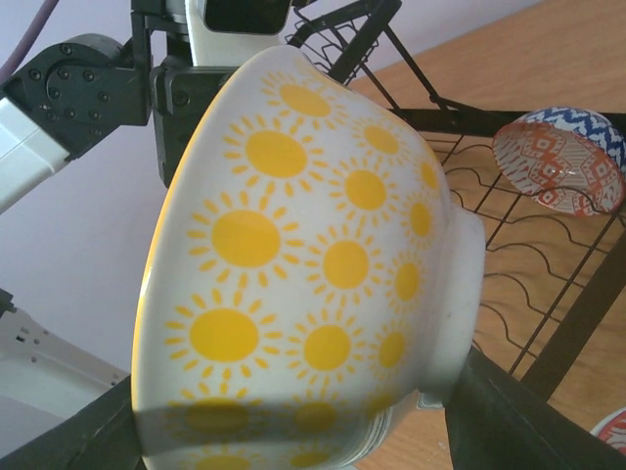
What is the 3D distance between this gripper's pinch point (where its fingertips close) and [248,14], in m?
0.164

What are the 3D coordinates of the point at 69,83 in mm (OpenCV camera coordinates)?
(-142, -88, 225)

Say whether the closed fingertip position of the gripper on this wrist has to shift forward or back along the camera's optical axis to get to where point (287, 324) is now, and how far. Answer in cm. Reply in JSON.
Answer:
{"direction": "back", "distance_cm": 2.5}

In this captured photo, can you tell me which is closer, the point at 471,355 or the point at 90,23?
the point at 471,355

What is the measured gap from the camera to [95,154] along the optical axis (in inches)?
27.73

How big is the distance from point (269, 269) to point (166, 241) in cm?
1.8

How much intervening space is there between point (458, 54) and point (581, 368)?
1.805 feet

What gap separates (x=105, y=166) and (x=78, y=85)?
549mm

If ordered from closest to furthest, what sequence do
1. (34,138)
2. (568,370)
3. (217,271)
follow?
1. (217,271)
2. (34,138)
3. (568,370)

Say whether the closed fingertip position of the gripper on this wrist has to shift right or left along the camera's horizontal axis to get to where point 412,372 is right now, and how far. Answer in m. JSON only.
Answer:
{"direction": "right", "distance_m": 0.021}

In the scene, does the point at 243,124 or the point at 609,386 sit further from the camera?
the point at 609,386

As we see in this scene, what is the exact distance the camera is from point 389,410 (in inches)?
3.30

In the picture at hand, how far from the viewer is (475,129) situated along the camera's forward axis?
0.480 meters

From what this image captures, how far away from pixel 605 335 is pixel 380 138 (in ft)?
1.096

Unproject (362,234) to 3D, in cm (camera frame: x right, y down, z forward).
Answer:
(1.0, 0.0, 7.5)

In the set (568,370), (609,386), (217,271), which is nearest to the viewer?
(217,271)

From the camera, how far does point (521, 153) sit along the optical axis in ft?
1.286

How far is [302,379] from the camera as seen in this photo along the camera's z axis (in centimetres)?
7.2

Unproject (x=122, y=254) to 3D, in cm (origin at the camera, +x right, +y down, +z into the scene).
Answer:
(-36.3, 4.2, 74.1)

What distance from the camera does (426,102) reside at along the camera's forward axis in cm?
65.2

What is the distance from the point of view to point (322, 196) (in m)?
0.074

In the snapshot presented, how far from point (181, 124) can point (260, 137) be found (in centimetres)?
13.8

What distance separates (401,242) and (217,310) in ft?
0.125

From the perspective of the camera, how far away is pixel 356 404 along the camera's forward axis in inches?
3.05

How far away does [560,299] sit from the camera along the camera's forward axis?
1.132 ft

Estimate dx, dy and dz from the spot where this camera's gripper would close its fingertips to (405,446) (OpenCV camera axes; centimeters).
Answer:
(9.3, 17.7, 27.9)

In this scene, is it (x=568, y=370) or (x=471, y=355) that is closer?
(x=471, y=355)
